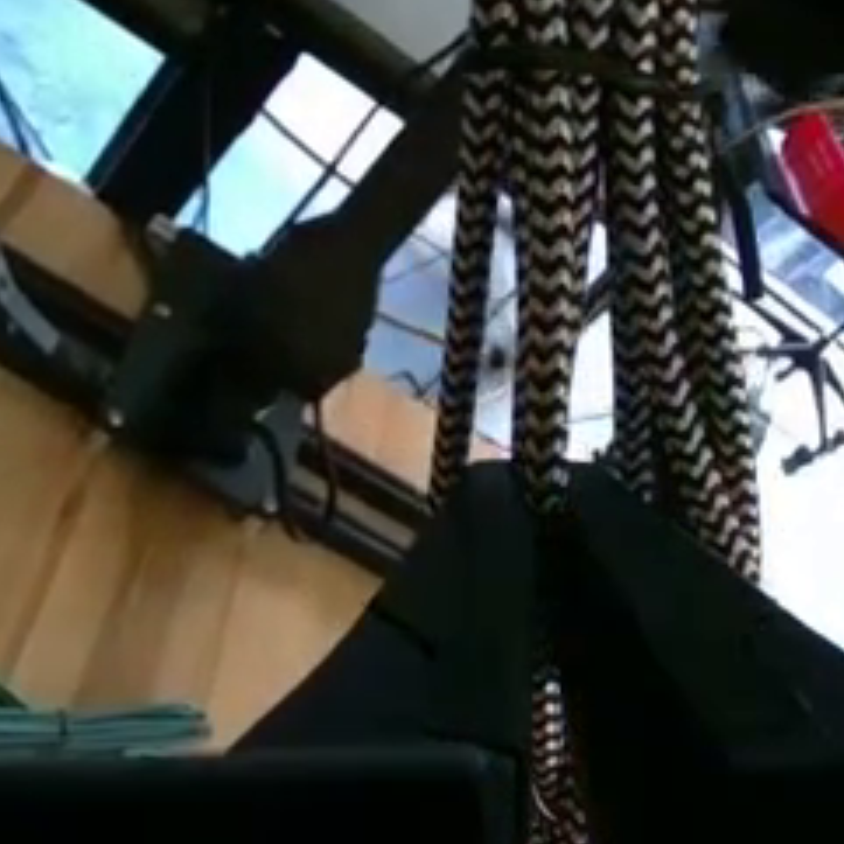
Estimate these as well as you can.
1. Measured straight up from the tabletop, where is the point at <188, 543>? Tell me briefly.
Its height is 0.0 inches.
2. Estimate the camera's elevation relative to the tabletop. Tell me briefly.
The camera is at 19.6 inches.
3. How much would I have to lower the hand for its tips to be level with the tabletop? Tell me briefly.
I'd estimate 17.3 inches.
